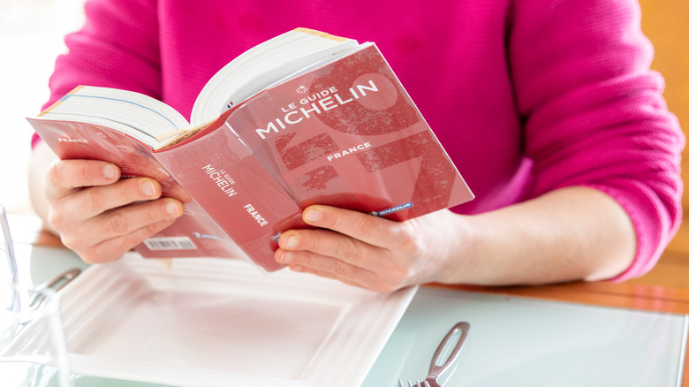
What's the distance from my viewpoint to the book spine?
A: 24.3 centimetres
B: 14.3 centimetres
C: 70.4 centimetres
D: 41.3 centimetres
C: 70.4 centimetres
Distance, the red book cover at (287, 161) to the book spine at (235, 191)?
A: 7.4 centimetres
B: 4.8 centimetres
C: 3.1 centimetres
B: 4.8 centimetres
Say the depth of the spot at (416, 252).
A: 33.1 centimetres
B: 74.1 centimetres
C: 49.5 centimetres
B: 74.1 centimetres
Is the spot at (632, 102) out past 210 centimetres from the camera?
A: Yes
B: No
B: No
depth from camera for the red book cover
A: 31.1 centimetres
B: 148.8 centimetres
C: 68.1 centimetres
C: 68.1 centimetres
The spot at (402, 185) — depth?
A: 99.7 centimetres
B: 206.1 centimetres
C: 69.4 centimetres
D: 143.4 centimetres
C: 69.4 centimetres
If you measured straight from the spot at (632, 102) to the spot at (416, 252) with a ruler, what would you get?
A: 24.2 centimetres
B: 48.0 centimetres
A: 24.2 centimetres
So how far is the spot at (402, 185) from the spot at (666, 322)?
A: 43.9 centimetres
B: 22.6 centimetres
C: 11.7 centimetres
B: 22.6 centimetres
